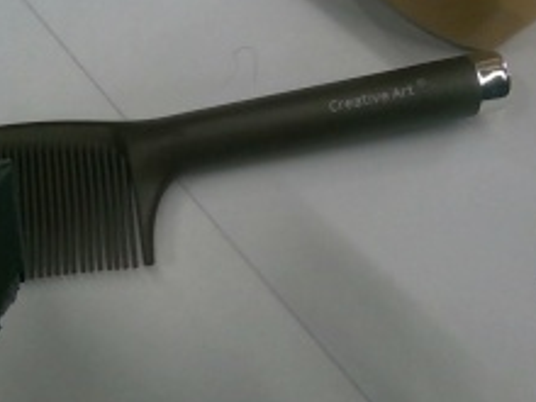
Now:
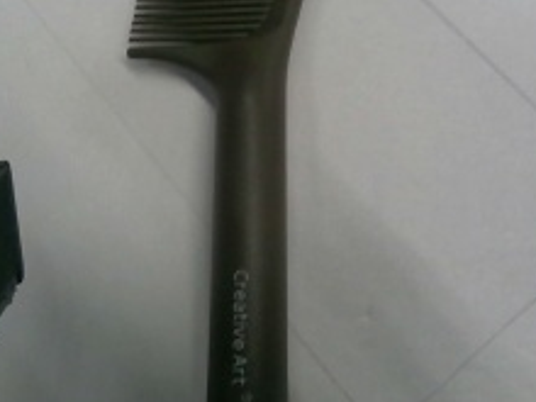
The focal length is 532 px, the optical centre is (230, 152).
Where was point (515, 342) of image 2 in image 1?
out of view
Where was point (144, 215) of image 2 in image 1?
out of view
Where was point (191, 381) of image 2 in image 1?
out of view
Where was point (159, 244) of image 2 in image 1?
out of view
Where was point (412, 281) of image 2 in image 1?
out of view
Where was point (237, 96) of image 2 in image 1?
moved
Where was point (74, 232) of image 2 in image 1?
out of view
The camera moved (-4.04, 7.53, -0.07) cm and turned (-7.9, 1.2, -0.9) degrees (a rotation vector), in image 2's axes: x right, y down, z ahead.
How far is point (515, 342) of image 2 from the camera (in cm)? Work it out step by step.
Match in image 1: out of view, so can't triangulate
Depth by eye ≈ 13.6 cm
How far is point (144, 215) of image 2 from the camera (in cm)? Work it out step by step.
Match in image 1: out of view, so can't triangulate
Depth by eye ≈ 14.7 cm
